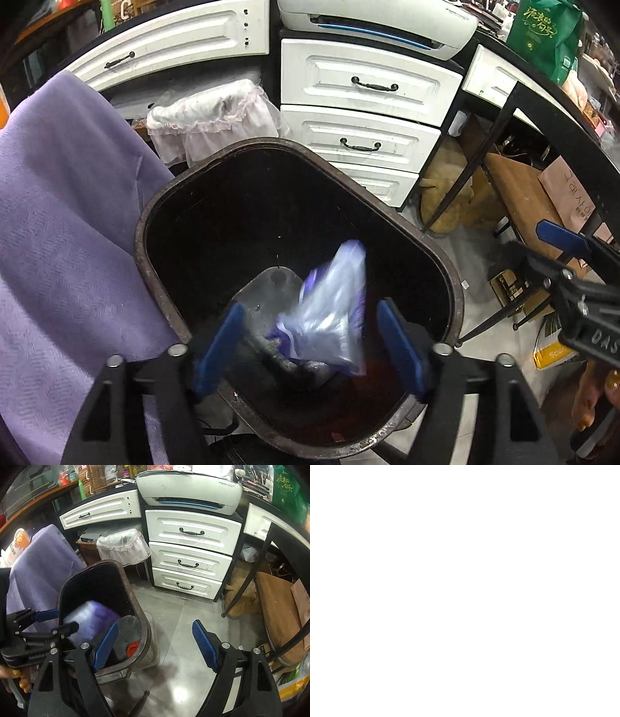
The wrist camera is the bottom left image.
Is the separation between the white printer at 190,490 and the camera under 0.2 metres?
No.
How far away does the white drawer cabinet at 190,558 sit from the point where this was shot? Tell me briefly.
0.573 metres from the camera.
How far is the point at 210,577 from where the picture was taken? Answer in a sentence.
I'd estimate 0.611 metres.
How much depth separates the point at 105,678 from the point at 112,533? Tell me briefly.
Around 0.535 metres deeper.
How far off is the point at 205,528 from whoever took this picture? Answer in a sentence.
The point at 205,528 sits about 0.427 metres away.
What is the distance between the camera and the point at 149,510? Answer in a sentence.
It's roughly 0.449 metres from the lens.
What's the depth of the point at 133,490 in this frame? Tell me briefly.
About 0.388 metres from the camera.
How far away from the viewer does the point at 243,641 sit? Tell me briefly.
Roughly 0.588 metres from the viewpoint.
